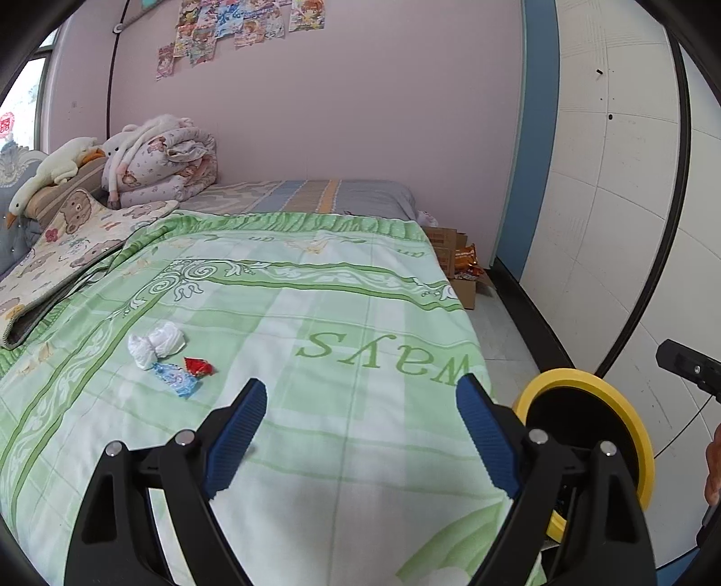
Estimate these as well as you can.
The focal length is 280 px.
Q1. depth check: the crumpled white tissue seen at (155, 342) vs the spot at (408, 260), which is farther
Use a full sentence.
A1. Checking the crumpled white tissue seen at (155, 342) against the spot at (408, 260), the farther from the camera turns out to be the spot at (408, 260).

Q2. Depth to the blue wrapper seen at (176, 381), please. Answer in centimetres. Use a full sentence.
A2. From the lens, the blue wrapper seen at (176, 381) is about 26.8 cm away.

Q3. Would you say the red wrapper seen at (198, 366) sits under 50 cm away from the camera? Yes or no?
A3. yes

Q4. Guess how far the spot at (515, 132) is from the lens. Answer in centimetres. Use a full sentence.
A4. The distance between the lens and the spot at (515, 132) is 119.7 cm.

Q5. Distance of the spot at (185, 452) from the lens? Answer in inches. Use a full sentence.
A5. The spot at (185, 452) has a depth from the camera of 2.3 in.

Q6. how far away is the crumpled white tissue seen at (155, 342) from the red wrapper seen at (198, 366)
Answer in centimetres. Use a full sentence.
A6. The segment joining the red wrapper seen at (198, 366) and the crumpled white tissue seen at (155, 342) has a length of 8.1 cm.

